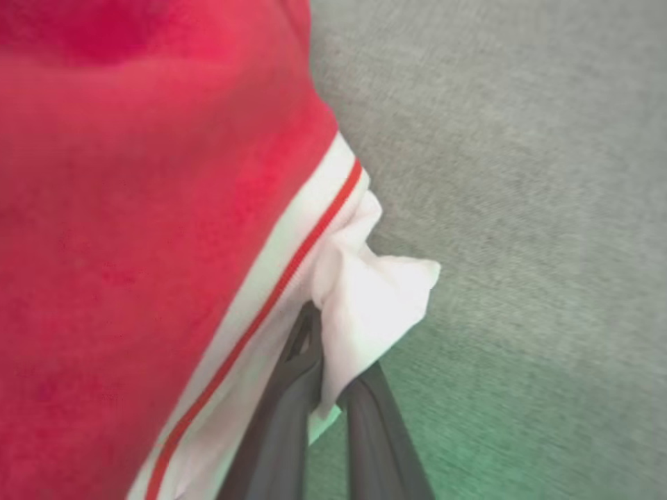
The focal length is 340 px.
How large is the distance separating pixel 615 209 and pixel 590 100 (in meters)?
0.046

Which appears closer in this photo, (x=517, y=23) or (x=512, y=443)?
(x=512, y=443)

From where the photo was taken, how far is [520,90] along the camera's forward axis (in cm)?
13.6

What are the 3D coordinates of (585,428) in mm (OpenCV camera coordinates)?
(76, 54, 104)

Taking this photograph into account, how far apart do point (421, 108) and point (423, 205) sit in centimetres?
4.1

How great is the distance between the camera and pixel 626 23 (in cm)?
14.7

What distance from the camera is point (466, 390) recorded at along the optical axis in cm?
10.8

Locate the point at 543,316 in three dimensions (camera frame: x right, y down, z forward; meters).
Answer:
(0.067, 0.021, 0.112)

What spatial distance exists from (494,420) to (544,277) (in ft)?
0.159

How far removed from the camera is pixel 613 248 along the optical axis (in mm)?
116

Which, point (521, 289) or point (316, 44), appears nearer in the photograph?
point (521, 289)

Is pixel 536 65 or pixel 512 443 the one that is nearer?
pixel 512 443

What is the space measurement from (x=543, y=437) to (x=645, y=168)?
0.332 ft

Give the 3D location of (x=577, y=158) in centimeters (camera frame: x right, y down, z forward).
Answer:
(8.8, -3.3, 12.6)

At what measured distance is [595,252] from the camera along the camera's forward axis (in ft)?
0.381

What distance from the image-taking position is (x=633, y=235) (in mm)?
117

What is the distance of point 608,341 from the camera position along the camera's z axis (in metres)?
0.109

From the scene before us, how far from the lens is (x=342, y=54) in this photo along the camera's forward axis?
0.145 m

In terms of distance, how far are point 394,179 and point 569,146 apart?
0.065 metres

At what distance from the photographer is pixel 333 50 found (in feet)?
0.480

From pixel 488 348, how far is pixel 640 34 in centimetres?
15.3
